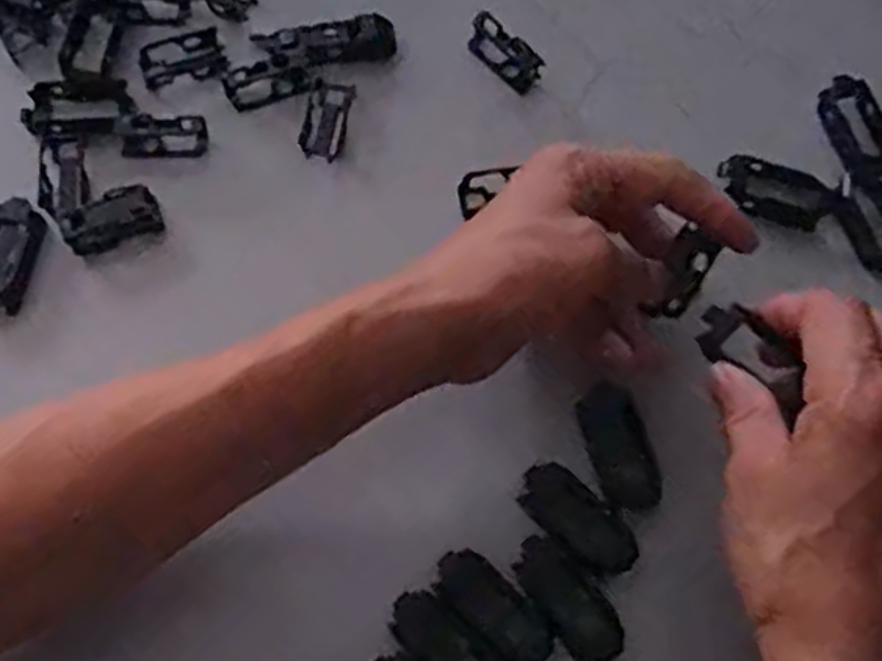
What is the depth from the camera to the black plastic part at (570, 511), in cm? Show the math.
Edge pixels: (526, 471), (629, 568)
Actual size across the view ≈ 5.5 cm
Size in pixels = √((629 - 526)² + (568 - 471)²) = 141 px
Focal length ≈ 930 px
Distance from the camera = focal length · actual size / size in pixels = 930 · 5.5 / 141 = 36.3 cm
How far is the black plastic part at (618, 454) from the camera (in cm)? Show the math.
Edge pixels: (597, 383), (644, 511)
Actual size across the view ≈ 5.4 cm
Size in pixels = √((644 - 597)² + (511 - 383)²) = 136 px
Distance from the camera = focal length · actual size / size in pixels = 930 · 5.4 / 136 = 36.9 cm
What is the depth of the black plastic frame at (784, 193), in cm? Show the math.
Edge pixels: (716, 174), (833, 209)
Actual size across the view ≈ 5.4 cm
Size in pixels = √((833 - 716)² + (209 - 174)²) = 122 px
Distance from the camera = focal length · actual size / size in pixels = 930 · 5.4 / 122 = 41.2 cm
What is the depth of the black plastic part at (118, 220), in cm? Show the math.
Edge pixels: (62, 235), (158, 202)
Actual size across the view ≈ 4.4 cm
Size in pixels = √((158 - 62)² + (235 - 202)²) = 102 px
Distance from the camera = focal length · actual size / size in pixels = 930 · 4.4 / 102 = 40.1 cm
